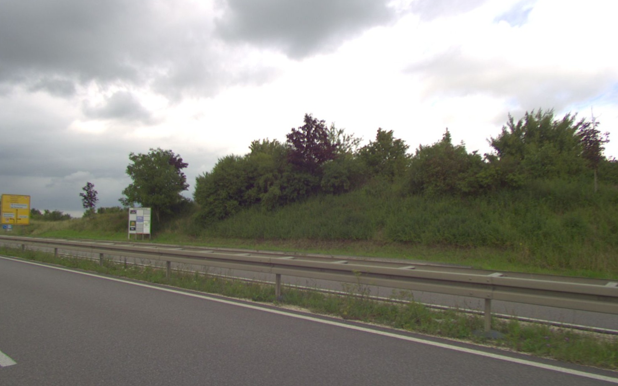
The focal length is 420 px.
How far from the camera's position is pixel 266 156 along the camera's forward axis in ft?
135

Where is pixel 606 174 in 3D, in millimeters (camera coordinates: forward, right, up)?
(27239, 18640, 1067)

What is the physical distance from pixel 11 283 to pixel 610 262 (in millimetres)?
21549

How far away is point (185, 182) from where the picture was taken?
4539 centimetres

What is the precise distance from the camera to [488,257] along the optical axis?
2182 cm

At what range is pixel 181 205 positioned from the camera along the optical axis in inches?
1892

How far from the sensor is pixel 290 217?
35.2 metres

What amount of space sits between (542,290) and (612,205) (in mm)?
20602

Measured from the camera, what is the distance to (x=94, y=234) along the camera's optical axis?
53.0 m

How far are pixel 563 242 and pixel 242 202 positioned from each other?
27582 mm

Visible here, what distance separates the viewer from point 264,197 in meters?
36.9

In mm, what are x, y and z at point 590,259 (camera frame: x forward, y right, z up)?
(18699, 12204, -2833)

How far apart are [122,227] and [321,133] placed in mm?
28433

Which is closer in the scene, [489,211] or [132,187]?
[489,211]

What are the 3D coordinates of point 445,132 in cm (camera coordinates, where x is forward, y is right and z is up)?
(3787, 1207, 519)

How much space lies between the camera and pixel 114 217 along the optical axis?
55.8 meters

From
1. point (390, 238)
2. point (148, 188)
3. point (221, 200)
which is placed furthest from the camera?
point (148, 188)

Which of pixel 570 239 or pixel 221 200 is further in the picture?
pixel 221 200

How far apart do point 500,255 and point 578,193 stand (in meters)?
5.87

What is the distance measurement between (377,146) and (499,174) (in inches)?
603

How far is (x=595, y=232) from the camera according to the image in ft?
66.7

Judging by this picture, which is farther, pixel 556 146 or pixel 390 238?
pixel 556 146

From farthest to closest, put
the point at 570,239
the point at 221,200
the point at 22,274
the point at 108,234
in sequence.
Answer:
the point at 108,234, the point at 221,200, the point at 570,239, the point at 22,274
